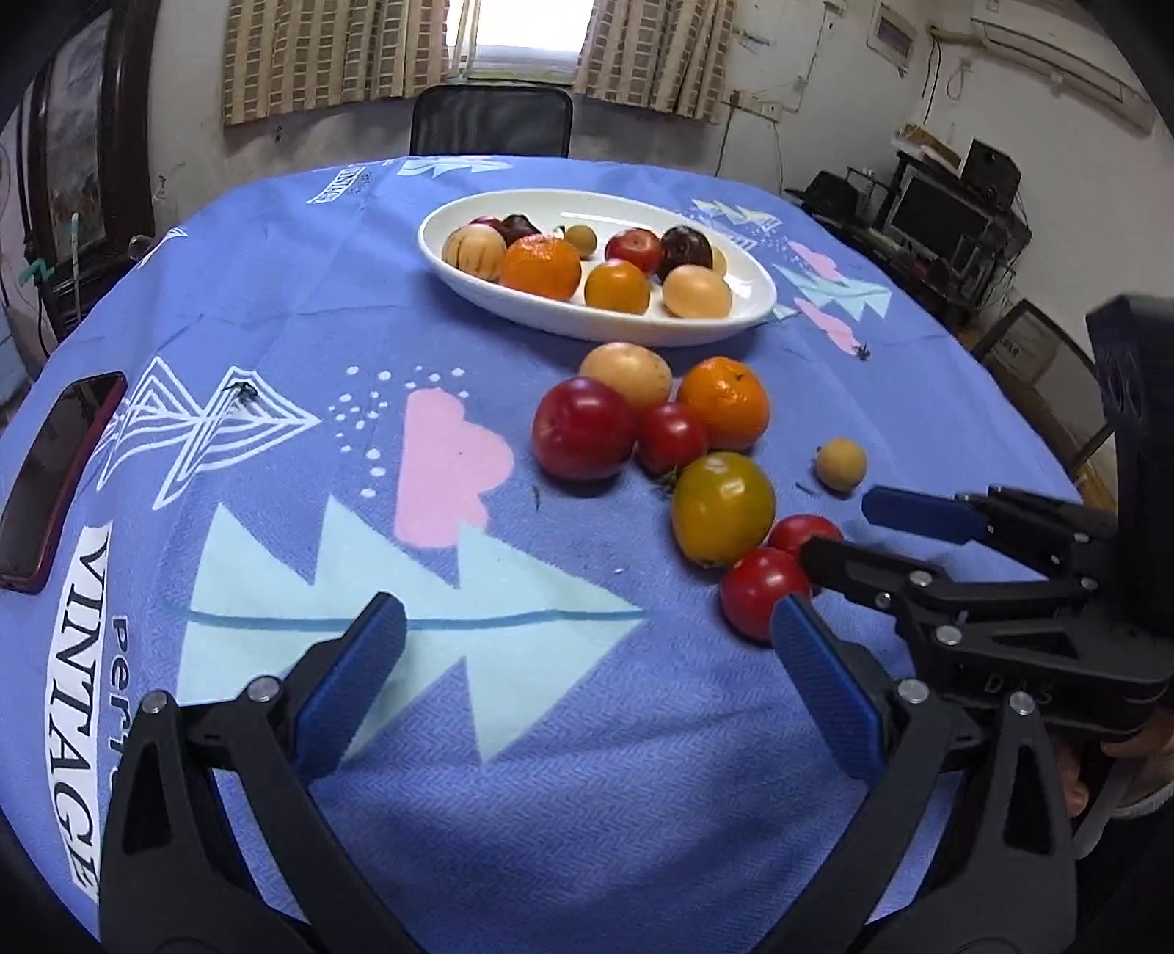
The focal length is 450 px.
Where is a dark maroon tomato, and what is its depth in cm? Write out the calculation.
Location: (585, 428)
Edge pixels: (534, 418), (634, 443)
Apparent size = √((634 - 534)² + (443 - 418)²) = 103 px
Physical size ≈ 3.9 cm
Depth = focal length · physical size / apparent size = 450 · 3.9 / 103 = 17.0 cm
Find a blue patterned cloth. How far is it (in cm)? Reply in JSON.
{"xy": [572, 770], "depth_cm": 10.6}
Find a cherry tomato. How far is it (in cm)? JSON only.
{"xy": [637, 246], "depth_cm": 27.4}
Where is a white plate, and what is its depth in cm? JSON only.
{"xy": [548, 207], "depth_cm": 35.8}
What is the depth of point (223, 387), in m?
0.178
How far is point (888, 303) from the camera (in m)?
0.398
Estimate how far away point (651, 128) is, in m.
1.174
